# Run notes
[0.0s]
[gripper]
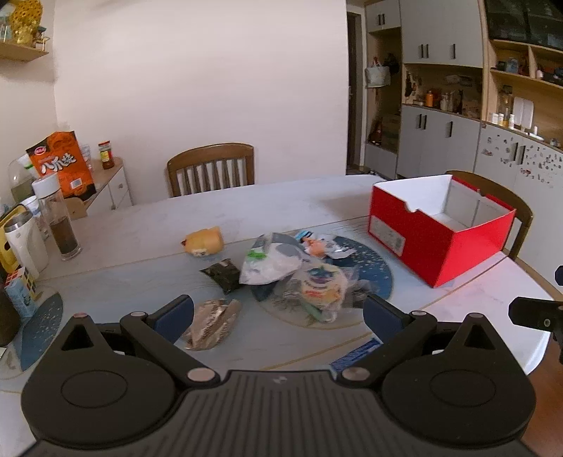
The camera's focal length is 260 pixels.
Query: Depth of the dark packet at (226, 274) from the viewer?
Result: 39.7 cm
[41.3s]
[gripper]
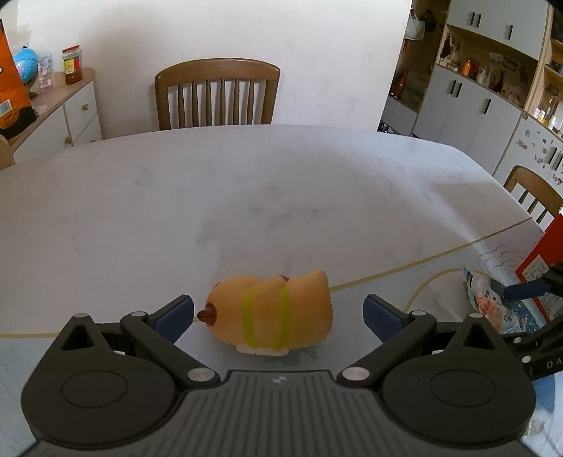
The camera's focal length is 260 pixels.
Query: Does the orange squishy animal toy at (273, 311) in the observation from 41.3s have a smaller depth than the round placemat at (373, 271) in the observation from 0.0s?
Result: Yes
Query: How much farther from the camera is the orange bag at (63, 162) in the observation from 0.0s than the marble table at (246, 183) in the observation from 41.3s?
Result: 29.3 cm
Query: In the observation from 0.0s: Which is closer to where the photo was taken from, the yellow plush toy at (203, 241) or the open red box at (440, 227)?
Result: The open red box
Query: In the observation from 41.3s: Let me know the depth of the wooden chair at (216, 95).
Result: 86.3 cm
